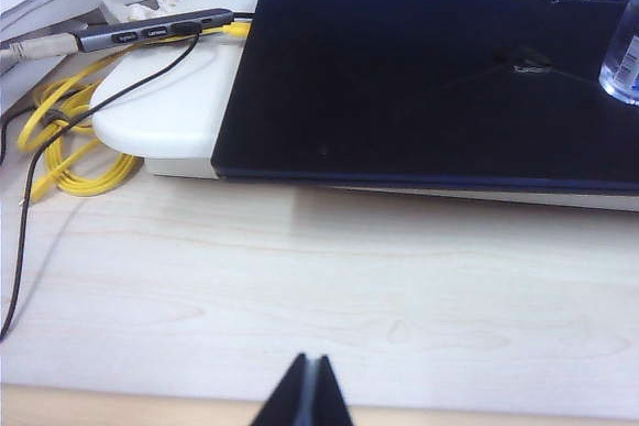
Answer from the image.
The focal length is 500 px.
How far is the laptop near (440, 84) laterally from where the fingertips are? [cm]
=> right 5.5
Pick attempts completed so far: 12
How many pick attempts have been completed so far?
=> 12 pick attempts
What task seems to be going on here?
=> It isn't clear, as the gripper is just over a desk and isn't visibly handling anything.
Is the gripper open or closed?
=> It looks closed.
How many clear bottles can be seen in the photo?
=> There is one, partly cut off at the right edge.
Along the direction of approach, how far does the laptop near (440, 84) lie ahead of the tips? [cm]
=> 22.2
